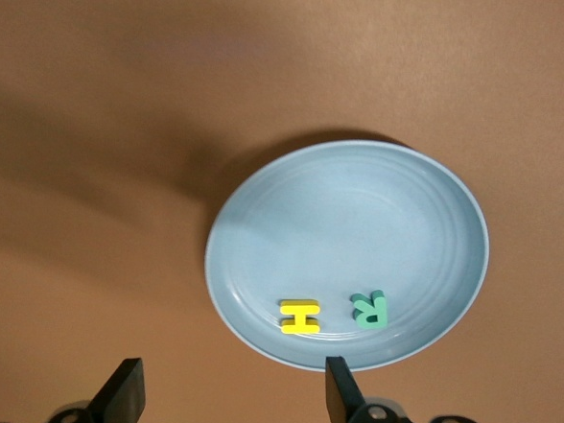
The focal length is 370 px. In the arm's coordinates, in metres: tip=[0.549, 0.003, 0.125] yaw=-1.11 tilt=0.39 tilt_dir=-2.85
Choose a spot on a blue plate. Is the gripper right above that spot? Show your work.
Blue plate: pixel (267, 224)
Spot straight below the gripper: (253, 234)
Gap right in the picture ~ 0.009 m
Gap up in the picture ~ 0.008 m
Picture right, in the arm's axes = (cos(yaw), sin(yaw)) = (cos(-1.11), sin(-1.11)) = (0.445, -0.896)
Picture up, in the arm's axes = (-sin(yaw), cos(yaw)) = (0.896, 0.445)
Move = gap right * picture right + gap up * picture up = 0.009 * (0.445, -0.896) + 0.008 * (0.896, 0.445) = (0.011, -0.005) m
New position = tip + move = (0.549, 0.003) + (0.011, -0.005) = (0.560, -0.002) m
Length of the move = sqrt(0.011**2 + (-0.005)**2) = 0.012 m
Lined up (within 0.02 m)? 0.012 < 0.02, so yes
